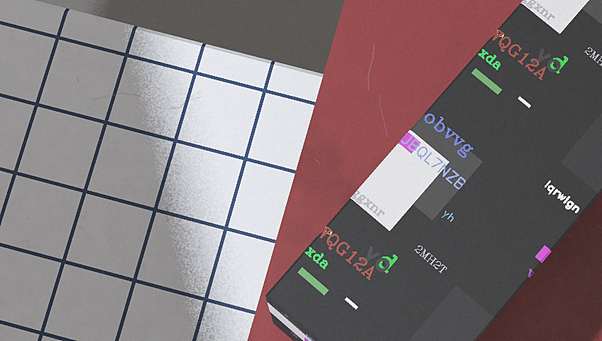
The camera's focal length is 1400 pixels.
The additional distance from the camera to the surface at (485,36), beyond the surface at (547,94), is one hundred seven millimetres.
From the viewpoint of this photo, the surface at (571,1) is four hundred ninety-five millimetres away.
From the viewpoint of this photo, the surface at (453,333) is four hundred seventy-one millimetres away.
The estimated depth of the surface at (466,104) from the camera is four hundred eighty-seven millimetres.
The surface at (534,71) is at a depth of four hundred ninety millimetres.
